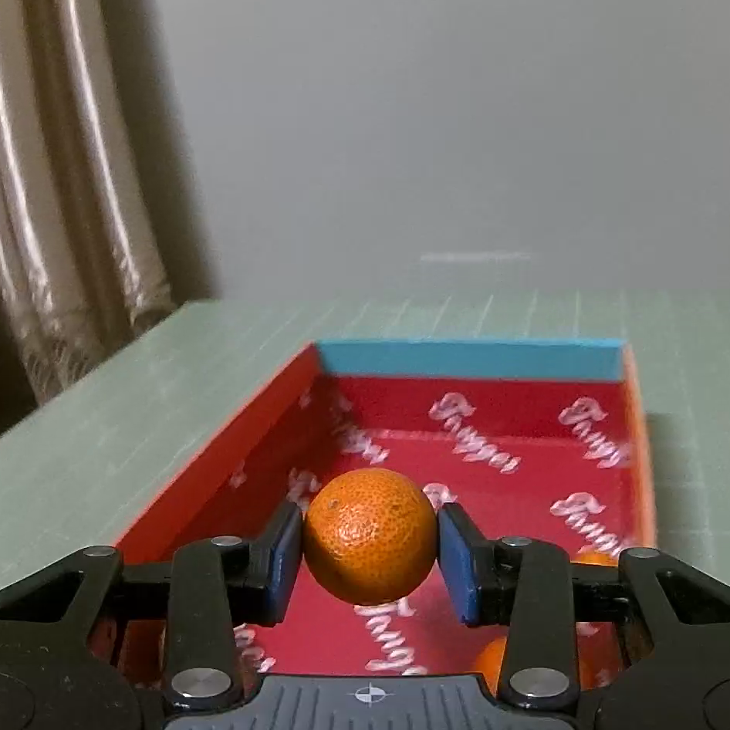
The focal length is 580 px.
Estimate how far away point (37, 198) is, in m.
0.551
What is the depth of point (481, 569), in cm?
10.3
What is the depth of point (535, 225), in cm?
51.0
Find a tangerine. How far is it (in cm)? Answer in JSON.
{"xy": [369, 528], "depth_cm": 13.4}
